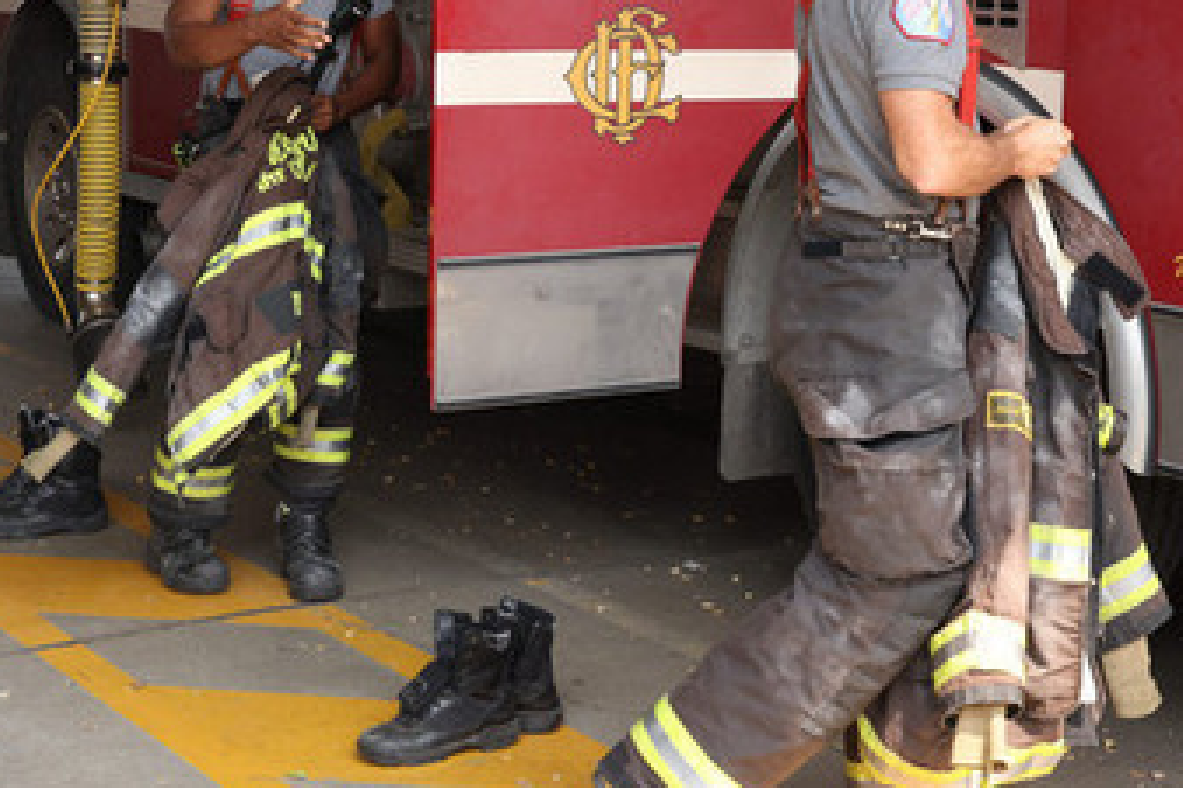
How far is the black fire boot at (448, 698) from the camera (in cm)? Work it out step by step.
Endpoints: (358, 736), (521, 736)
Real span ≈ 31.4 cm
Span in the image = 521 − 358 = 163 px
Focal length ≈ 2380 px
Depth = focal length × real span ÷ span in the image = 2380 × 31.4 ÷ 163 = 458.5 cm
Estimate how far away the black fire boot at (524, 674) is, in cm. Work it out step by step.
Endpoints: (521, 598), (545, 735)
Real span ≈ 27.1 cm
Span in the image = √((545 − 521)² + (735 − 598)²) = 139 px
Depth = focal length × real span ÷ span in the image = 2380 × 27.1 ÷ 139 = 464.0 cm
